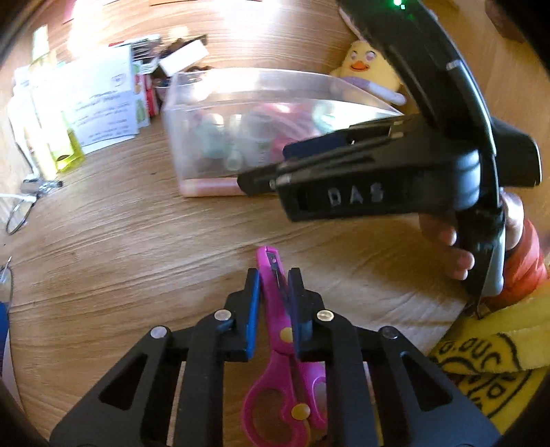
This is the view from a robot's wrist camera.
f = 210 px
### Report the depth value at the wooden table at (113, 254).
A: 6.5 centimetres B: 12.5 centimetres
B

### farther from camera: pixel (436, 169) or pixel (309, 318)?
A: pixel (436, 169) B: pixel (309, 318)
B

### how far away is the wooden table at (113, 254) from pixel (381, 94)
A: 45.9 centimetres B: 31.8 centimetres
A

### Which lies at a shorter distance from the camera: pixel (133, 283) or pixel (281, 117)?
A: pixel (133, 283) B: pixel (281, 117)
A

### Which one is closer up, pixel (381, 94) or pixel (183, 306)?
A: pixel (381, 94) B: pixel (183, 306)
B

